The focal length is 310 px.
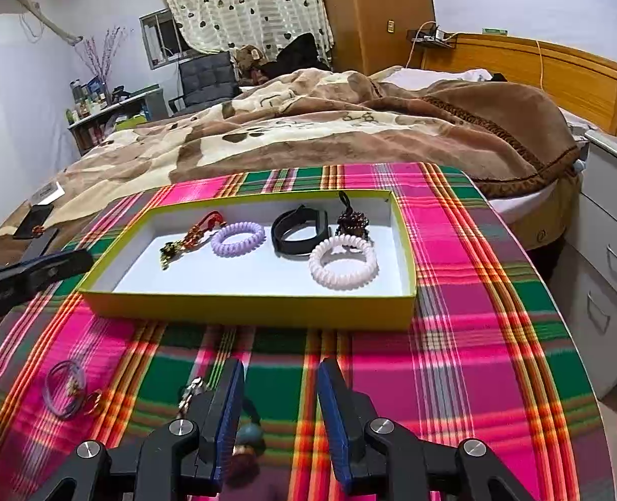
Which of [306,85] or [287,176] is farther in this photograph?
[306,85]

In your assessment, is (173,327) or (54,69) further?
(54,69)

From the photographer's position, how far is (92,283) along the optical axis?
24.3cm

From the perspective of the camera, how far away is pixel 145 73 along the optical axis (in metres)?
2.128

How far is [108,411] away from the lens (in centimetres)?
16.1

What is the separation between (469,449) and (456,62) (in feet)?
6.348

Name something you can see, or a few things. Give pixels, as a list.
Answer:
- black band [298, 235]
- pale pink coil hair tie [343, 264]
- lilac coil hair tie [238, 238]

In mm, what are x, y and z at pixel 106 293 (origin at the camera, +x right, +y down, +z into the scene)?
(-166, 31, 216)

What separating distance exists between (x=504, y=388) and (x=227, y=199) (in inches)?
12.23

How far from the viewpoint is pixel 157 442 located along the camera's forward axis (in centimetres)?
6.2

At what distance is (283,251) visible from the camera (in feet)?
0.910

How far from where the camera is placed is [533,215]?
0.602 m

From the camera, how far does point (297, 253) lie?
10.85 inches

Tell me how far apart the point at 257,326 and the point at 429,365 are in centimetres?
12.2

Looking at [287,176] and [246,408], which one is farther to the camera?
[287,176]

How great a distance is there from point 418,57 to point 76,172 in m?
2.000

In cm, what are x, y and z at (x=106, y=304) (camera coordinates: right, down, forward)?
(-17.4, 4.2, 22.5)

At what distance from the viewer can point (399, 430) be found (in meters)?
0.073
